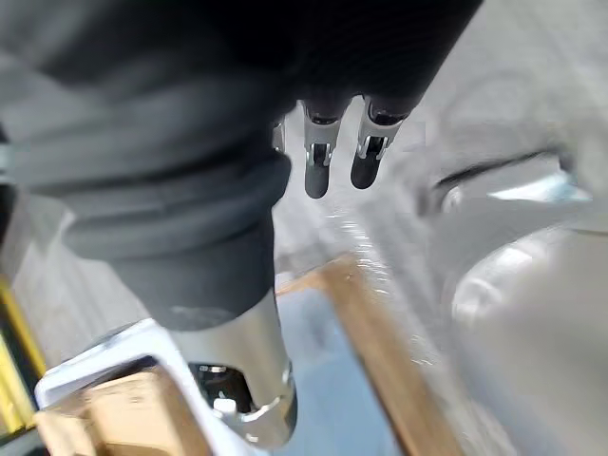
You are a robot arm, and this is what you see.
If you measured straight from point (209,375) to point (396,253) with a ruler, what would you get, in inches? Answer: Between point (209,375) and point (396,253), the distance is 19.1 inches.
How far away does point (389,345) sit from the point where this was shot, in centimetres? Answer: Point (389,345) lies at roughly 56.5 centimetres from the camera.
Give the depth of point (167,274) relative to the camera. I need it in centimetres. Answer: Point (167,274) appears at a camera distance of 7.4 centimetres.
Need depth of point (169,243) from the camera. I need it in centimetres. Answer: The z-distance from the camera to point (169,243) is 6.7 centimetres.
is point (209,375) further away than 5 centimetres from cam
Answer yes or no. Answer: Yes.
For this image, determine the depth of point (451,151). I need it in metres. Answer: Seen from the camera, point (451,151) lies at a depth of 0.470 metres.
